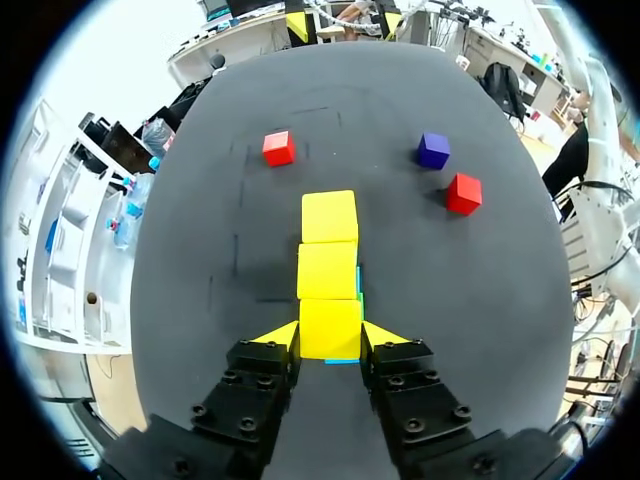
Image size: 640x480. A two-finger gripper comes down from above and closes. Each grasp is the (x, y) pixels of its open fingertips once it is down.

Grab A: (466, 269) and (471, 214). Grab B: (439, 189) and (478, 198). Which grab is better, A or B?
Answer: B

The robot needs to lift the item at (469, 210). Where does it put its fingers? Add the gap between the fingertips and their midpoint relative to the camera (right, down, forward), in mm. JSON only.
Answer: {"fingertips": [[431, 184], [486, 210]], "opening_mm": 75, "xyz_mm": [147, -52, 200]}

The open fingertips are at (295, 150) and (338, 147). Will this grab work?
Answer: No

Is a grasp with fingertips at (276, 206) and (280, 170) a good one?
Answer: No

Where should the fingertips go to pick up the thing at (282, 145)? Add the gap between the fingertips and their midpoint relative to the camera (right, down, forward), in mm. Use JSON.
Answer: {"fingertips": [[262, 157], [302, 150]], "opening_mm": 53, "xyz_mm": [-60, -114, 242]}

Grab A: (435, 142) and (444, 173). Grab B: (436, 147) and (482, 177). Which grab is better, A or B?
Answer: A

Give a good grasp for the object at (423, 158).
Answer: [[410, 151], [450, 160]]

